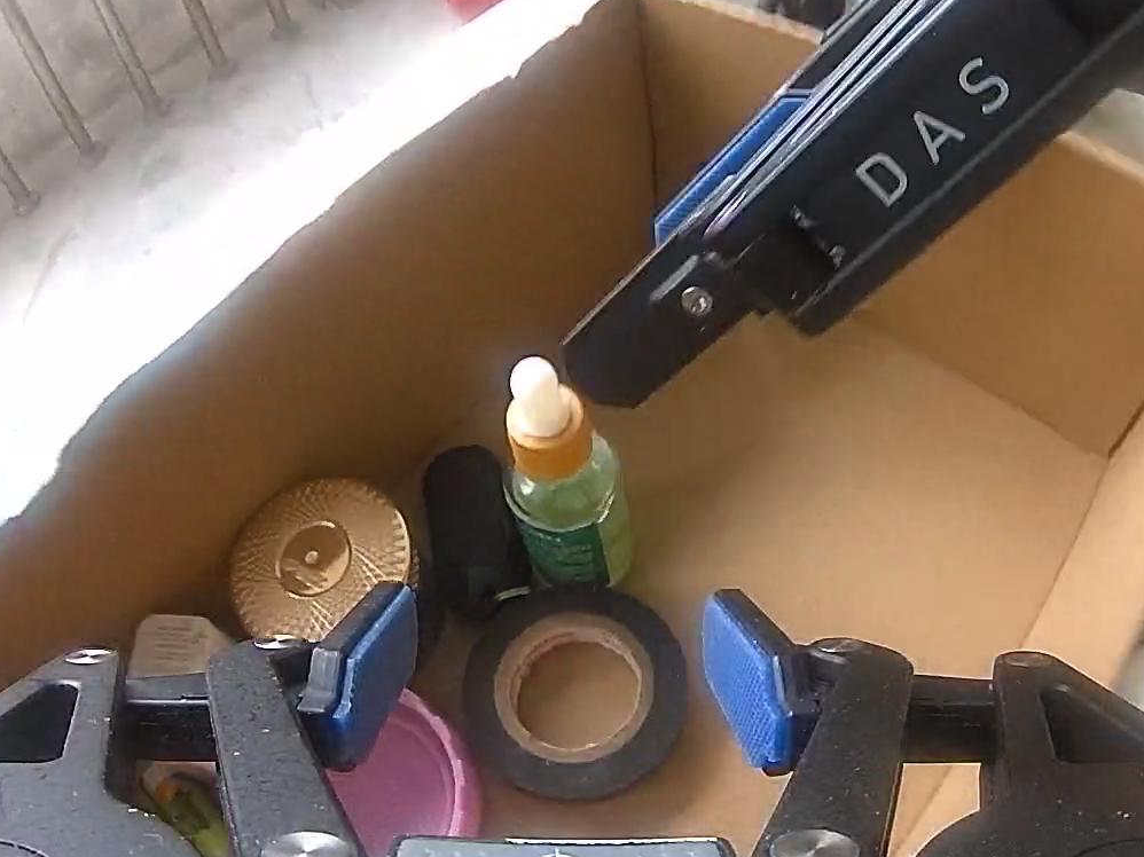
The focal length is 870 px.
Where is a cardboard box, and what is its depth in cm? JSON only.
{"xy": [956, 478], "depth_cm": 29.7}
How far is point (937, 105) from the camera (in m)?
0.107
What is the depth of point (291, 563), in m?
0.259
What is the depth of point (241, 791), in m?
0.070
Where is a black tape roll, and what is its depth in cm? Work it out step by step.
Position in the image: (542, 622)
Opposite edges: (463, 693), (686, 693)
Size in the image = 686 - 463 = 223 px
Physical size ≈ 7.0 cm
Distance from the camera = focal length · physical size / size in the image = 870 · 7.0 / 223 = 27.3 cm
